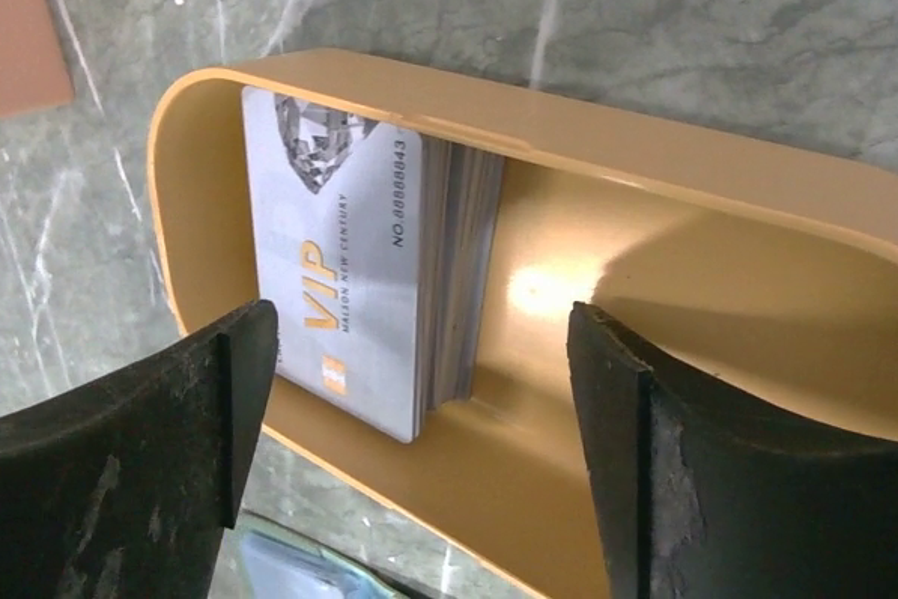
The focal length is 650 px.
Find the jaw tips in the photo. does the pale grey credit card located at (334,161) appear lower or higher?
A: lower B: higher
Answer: B
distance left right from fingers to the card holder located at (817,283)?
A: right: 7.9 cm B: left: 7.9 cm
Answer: A
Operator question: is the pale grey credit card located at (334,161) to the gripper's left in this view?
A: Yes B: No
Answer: A
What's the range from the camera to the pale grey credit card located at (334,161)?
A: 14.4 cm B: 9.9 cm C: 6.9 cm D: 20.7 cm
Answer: A
